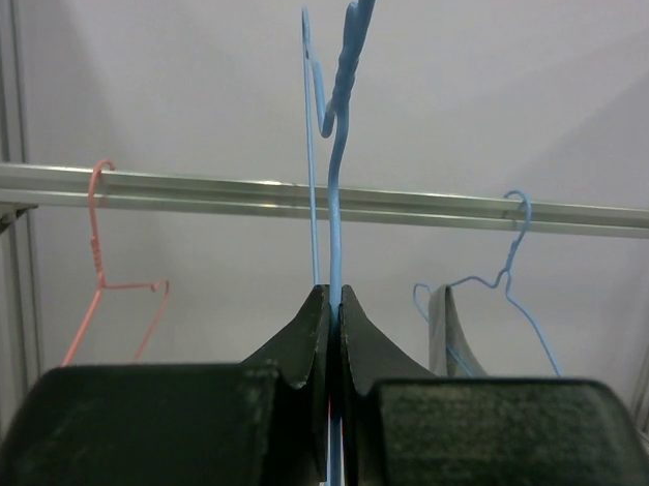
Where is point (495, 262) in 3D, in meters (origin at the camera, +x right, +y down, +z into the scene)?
(0.317, 0.036, 0.743)

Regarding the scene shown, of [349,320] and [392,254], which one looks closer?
[349,320]

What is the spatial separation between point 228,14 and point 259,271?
1.274 feet

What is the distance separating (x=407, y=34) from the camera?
1.985 feet

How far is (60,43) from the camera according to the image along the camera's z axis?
0.56 metres

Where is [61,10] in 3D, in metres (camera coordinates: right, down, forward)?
(-0.354, -0.313, 0.546)

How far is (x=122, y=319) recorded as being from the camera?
2.192 ft

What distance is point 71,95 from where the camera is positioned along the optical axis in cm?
57.5

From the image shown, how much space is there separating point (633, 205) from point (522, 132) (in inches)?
10.93

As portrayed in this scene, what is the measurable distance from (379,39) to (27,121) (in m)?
0.52

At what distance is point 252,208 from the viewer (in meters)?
0.35

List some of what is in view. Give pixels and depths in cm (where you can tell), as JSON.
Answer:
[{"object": "blue hanger", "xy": [333, 217]}, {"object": "pink hanger", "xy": [96, 243]}, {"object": "rail", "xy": [200, 188], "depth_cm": 33.7}]

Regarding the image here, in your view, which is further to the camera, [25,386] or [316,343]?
[25,386]

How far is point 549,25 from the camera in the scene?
0.63 meters

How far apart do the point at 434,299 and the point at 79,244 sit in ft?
1.77

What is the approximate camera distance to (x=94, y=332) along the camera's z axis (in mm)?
668

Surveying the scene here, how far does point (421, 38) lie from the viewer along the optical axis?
1.999 ft

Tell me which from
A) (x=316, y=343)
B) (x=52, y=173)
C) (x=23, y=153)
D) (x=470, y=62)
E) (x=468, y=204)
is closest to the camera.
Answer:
(x=316, y=343)
